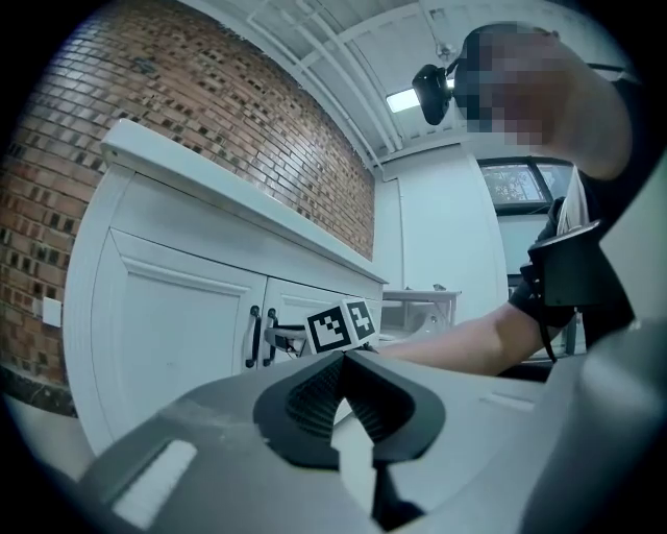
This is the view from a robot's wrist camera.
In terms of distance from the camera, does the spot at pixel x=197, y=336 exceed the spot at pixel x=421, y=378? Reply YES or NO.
YES

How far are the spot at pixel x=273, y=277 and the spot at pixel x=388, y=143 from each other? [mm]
2265 millimeters

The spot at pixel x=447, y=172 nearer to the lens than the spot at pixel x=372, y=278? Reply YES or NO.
NO

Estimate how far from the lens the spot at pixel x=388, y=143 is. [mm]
1666 millimeters

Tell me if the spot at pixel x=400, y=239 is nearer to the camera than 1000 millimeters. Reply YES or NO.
NO

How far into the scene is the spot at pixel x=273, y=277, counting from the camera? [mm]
330 millimeters

